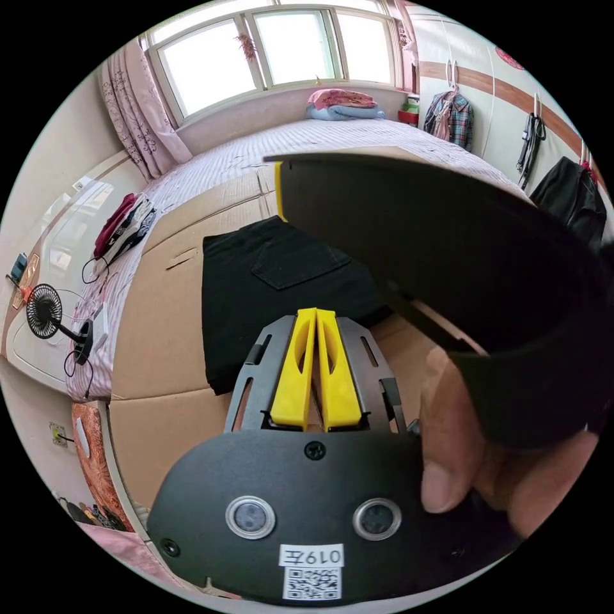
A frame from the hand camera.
**Report the depth value at the spot at pixel (228, 368). [cm] Use a full sentence.**
In this image, the depth of the spot at pixel (228, 368) is roughly 23.3 centimetres.

**From the camera, how far is the spot at pixel (272, 223)? [cm] Use a full sentence.**
Judging by eye, the spot at pixel (272, 223) is 34.8 centimetres from the camera.

**Compute the depth of the spot at pixel (336, 307) in camera coordinates. [cm] Use a full sentence.**
Along the camera's viewing axis, the spot at pixel (336, 307) is 24.1 centimetres out.

